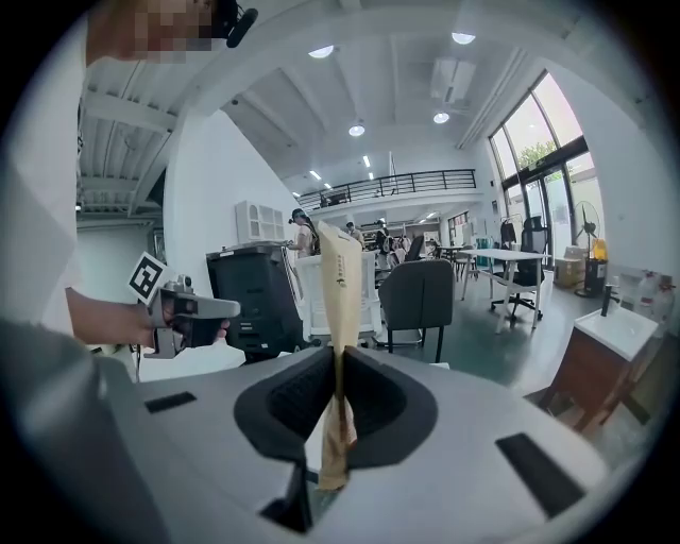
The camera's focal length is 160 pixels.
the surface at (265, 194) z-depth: 281cm
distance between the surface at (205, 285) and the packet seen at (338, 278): 136cm
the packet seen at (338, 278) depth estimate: 12cm
